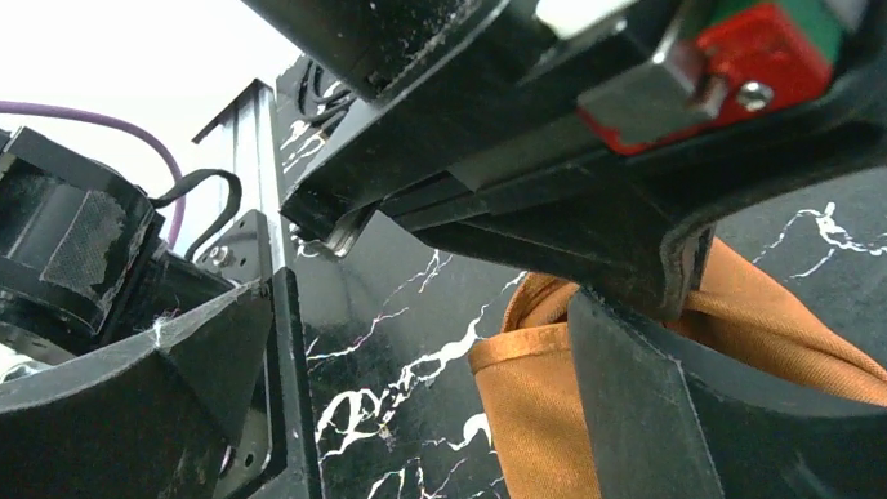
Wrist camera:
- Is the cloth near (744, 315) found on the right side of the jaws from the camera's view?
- Yep.
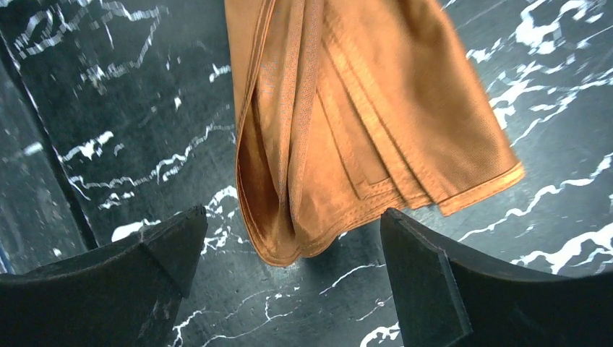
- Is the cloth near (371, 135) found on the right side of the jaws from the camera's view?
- Yep.
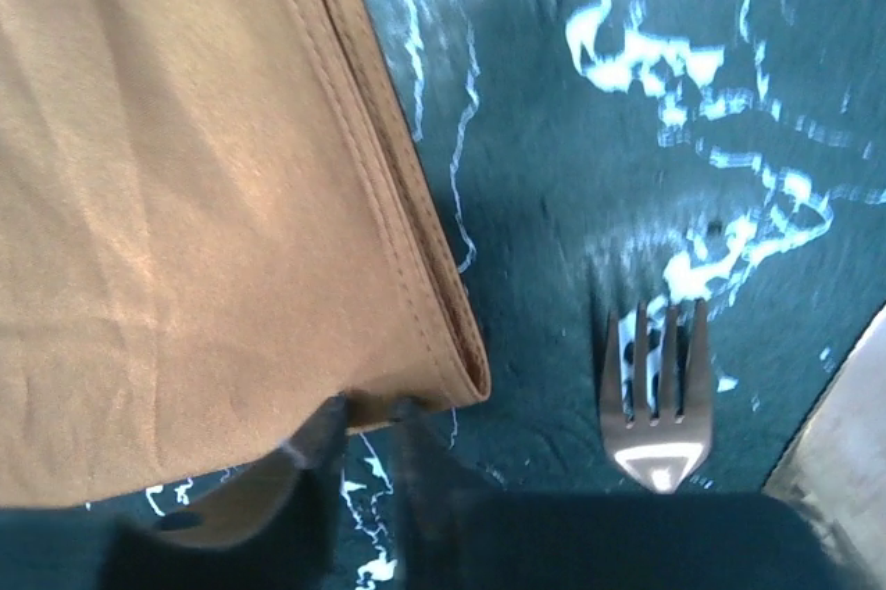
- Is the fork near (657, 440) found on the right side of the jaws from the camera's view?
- Yep.
